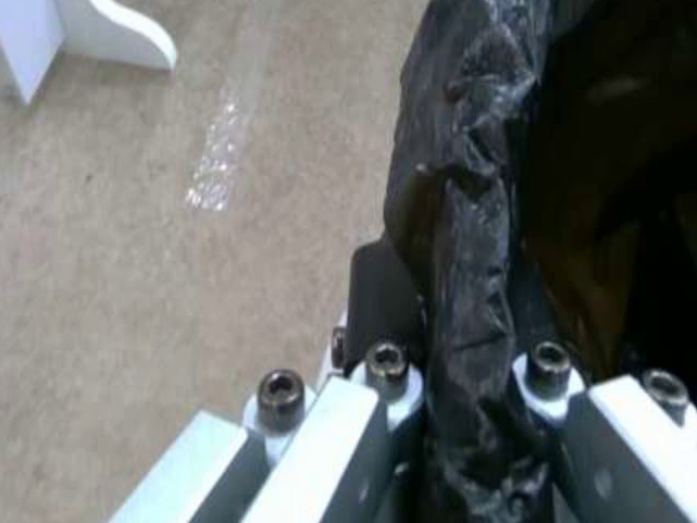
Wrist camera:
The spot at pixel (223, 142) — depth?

26.9 in, roughly.

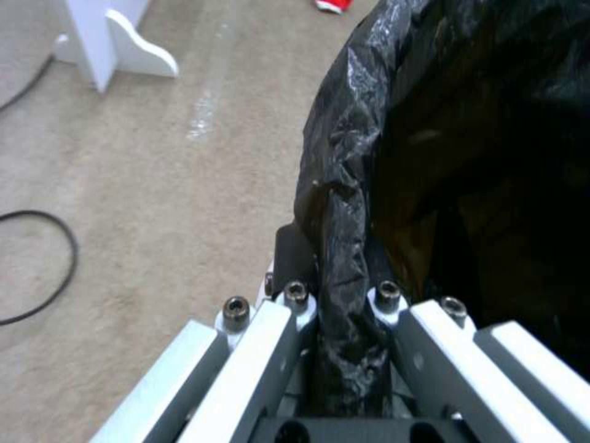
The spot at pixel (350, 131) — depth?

4.3 in, roughly.

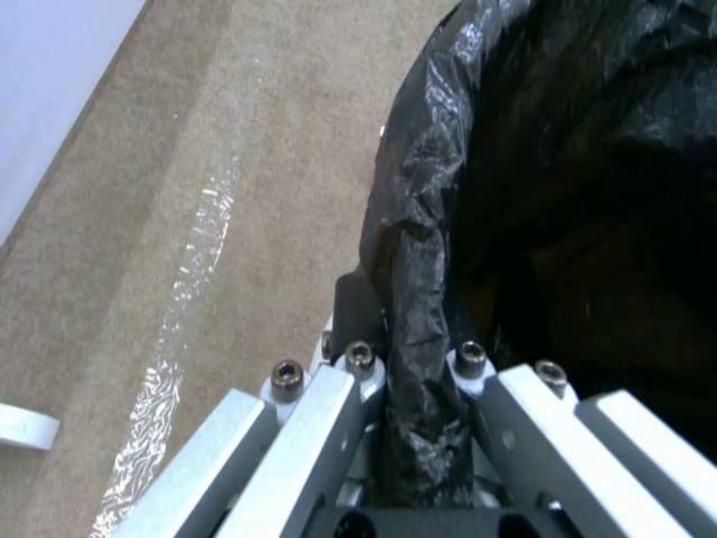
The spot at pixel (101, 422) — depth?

16.9 in, roughly.

